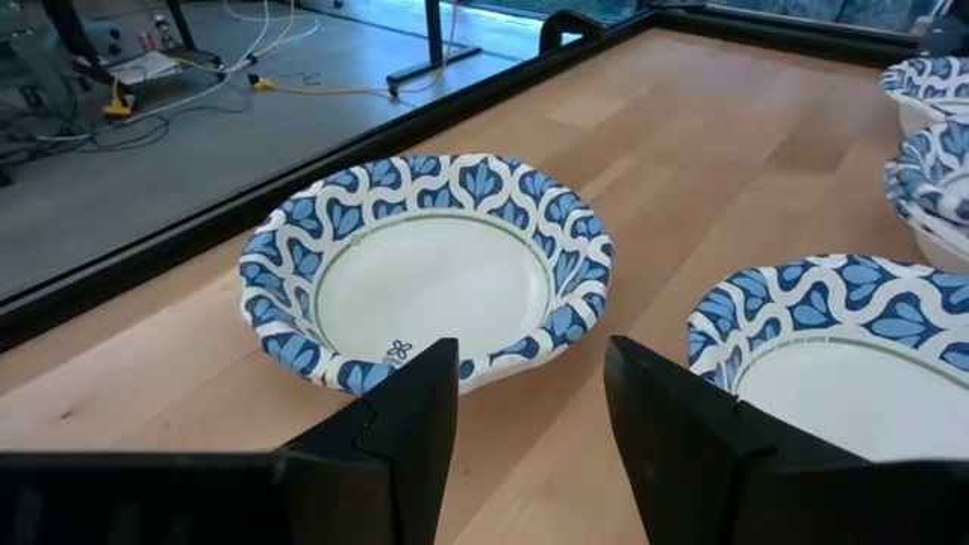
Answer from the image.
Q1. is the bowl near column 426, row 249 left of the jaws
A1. Yes

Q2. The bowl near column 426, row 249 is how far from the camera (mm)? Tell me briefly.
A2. In camera coordinates, the bowl near column 426, row 249 has a depth of 292 millimeters.

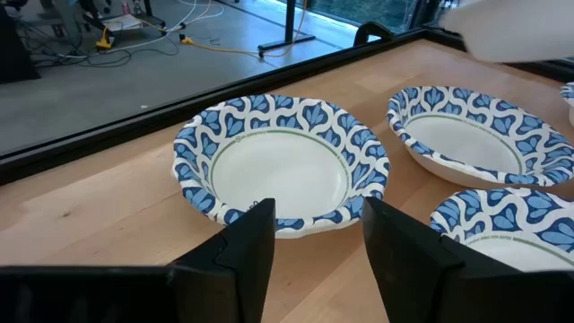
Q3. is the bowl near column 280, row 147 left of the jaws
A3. Yes

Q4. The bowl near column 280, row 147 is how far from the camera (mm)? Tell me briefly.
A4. In camera coordinates, the bowl near column 280, row 147 has a depth of 297 millimeters.

